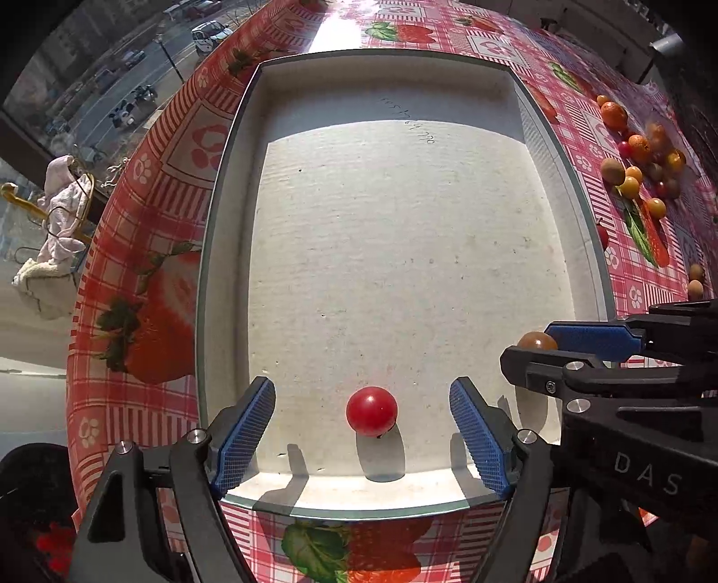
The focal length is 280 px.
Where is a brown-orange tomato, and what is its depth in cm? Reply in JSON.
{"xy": [537, 340], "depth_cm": 11.7}
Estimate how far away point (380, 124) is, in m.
0.16
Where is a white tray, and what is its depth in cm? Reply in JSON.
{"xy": [404, 76], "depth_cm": 16.6}
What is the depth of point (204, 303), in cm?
11.1
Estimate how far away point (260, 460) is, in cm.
12.7
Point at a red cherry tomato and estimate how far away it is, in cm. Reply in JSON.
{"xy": [372, 411], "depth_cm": 11.2}
